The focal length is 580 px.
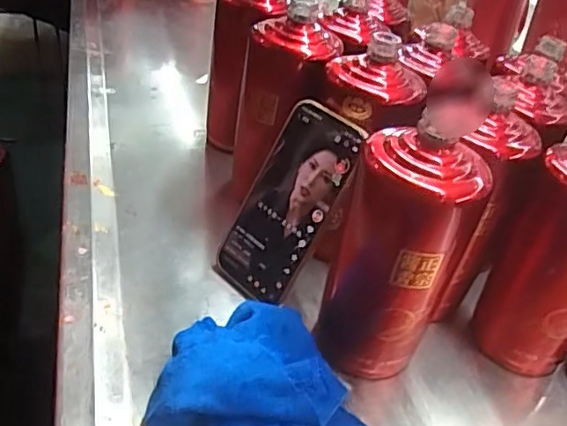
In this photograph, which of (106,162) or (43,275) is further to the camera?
(43,275)

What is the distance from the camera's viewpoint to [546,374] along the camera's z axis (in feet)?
1.49

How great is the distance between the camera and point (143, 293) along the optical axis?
45.8 centimetres

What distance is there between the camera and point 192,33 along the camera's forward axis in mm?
918

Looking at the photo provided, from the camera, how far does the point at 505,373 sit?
17.91 inches

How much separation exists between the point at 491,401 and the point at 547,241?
125 millimetres

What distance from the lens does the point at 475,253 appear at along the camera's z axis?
17.25 inches

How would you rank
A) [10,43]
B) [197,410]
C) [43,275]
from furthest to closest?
[10,43], [43,275], [197,410]

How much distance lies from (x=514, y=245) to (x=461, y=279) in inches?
1.96

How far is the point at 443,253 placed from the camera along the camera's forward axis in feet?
1.16

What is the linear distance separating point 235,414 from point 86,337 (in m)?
0.13

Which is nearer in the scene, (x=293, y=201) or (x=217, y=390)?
(x=217, y=390)

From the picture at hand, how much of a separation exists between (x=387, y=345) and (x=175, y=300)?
167 millimetres

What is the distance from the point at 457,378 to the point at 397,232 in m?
0.15

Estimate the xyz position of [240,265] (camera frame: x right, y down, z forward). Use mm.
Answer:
(-35, 43, 476)

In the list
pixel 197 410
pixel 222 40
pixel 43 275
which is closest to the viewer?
pixel 197 410

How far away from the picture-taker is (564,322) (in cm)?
41.3

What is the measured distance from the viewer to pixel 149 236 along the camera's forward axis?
0.52 metres

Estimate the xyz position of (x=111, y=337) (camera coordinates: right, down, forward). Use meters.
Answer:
(-0.122, 0.088, 0.419)

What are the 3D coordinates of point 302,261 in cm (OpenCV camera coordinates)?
(1.5, 3.7, 44.6)

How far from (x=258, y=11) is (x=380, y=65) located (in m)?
0.17

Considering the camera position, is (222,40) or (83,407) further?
(222,40)

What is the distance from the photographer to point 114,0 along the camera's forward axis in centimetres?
98.4
